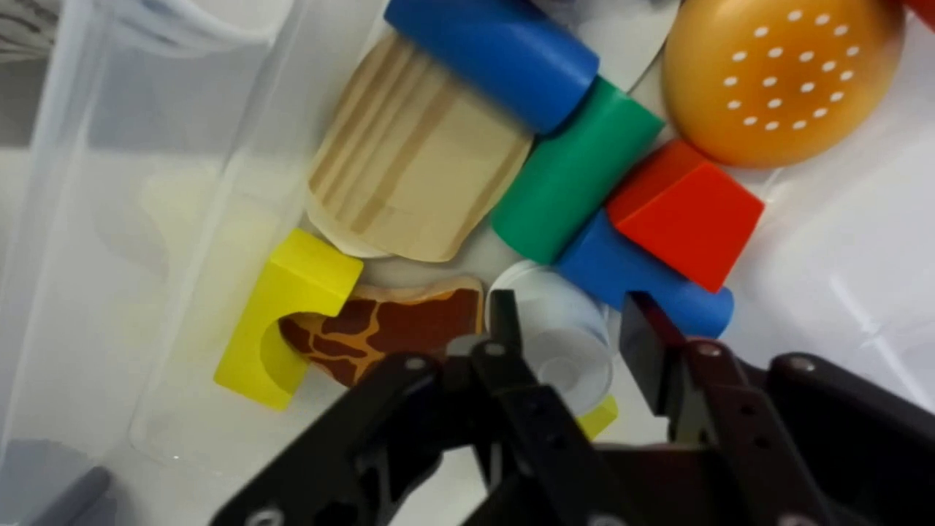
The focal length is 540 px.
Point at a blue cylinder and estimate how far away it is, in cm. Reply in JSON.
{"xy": [605, 264], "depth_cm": 18.0}
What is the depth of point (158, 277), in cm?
22.0
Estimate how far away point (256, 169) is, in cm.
19.8
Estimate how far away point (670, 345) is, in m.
0.132
